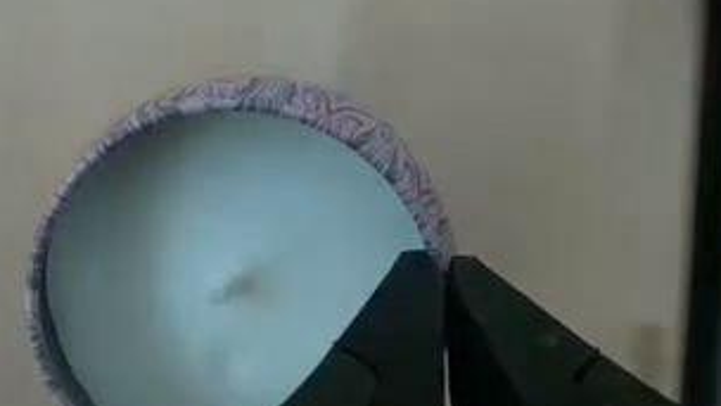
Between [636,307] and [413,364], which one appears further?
[636,307]

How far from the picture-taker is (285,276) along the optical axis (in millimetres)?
128

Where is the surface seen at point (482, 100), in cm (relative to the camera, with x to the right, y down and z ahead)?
(5.3, -4.4, 33.0)

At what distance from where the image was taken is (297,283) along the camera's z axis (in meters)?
0.128

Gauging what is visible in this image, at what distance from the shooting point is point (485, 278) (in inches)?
3.85

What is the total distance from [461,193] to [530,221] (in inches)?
1.36

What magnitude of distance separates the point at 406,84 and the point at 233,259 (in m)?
0.207

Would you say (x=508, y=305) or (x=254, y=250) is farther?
(x=254, y=250)

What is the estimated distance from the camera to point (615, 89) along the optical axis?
13.49 inches

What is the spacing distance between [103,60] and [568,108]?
0.198m

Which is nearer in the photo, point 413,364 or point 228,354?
point 413,364

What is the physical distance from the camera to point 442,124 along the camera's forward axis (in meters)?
0.327

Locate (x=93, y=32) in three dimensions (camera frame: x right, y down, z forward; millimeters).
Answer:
(-104, -67, 299)

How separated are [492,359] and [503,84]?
268 millimetres

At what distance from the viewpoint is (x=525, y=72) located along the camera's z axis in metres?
0.333

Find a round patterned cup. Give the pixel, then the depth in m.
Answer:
[221, 278], 0.129 m

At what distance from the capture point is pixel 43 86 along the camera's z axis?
297 mm

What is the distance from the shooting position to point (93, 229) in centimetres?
12.2
